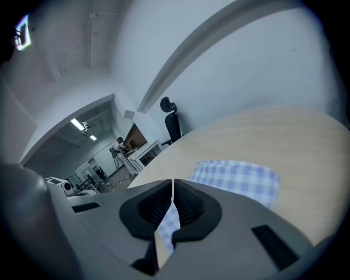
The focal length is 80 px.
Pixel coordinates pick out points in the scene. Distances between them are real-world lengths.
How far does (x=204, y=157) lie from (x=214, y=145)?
0.076m

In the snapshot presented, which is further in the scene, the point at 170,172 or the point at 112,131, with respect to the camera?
the point at 112,131

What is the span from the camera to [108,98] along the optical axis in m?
1.489

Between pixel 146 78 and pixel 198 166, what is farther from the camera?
pixel 146 78

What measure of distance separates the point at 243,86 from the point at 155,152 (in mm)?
2104

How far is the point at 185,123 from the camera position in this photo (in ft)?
4.004

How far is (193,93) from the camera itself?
87.9 cm

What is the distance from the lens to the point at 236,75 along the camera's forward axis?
1.705ft

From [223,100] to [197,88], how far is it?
31.3 centimetres

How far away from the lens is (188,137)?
0.664 m

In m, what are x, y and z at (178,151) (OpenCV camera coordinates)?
(0.030, 0.082, 0.525)

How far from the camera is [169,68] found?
0.820m

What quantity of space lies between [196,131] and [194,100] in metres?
0.484

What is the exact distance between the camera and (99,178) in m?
4.104

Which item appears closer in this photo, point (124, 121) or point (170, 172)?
point (170, 172)

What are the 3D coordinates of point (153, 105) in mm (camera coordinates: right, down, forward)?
(-357, -603, 1403)

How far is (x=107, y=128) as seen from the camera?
4752 mm
